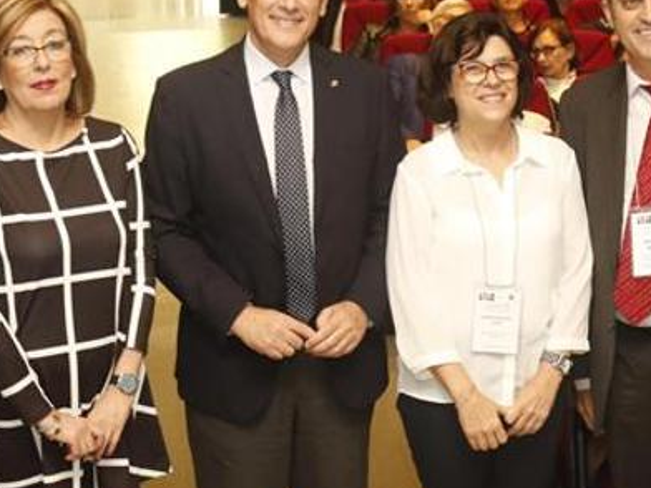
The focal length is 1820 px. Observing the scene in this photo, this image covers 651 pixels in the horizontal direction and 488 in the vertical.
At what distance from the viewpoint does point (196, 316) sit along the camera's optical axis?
11.3 ft

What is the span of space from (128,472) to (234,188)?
0.58m

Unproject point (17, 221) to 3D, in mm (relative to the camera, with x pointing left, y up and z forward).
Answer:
(556, 41, 3298)

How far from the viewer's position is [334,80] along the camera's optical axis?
3467 millimetres

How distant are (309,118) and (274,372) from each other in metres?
0.49

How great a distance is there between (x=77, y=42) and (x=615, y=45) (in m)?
4.74

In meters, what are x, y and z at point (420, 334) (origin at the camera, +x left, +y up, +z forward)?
(-0.18, -0.17, 3.44)

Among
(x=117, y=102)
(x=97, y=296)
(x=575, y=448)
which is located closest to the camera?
(x=97, y=296)

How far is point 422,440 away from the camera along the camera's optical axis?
3.55 meters

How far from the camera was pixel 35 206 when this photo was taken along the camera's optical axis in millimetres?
3310

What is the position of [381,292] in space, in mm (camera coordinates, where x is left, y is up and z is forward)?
(-106, -93, 3469)

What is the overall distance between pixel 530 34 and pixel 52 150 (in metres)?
4.33

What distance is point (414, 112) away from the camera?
6.63 meters

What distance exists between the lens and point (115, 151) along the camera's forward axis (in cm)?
341

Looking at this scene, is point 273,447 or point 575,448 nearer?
point 273,447

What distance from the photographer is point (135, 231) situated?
11.1 feet

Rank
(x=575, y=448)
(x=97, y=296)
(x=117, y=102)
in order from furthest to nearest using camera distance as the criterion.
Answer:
(x=117, y=102), (x=575, y=448), (x=97, y=296)

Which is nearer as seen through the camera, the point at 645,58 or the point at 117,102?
the point at 645,58

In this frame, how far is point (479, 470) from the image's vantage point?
355 centimetres

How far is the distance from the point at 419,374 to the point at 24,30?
984mm

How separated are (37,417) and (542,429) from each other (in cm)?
96

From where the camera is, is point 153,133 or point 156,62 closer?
point 153,133

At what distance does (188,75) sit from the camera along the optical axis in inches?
136
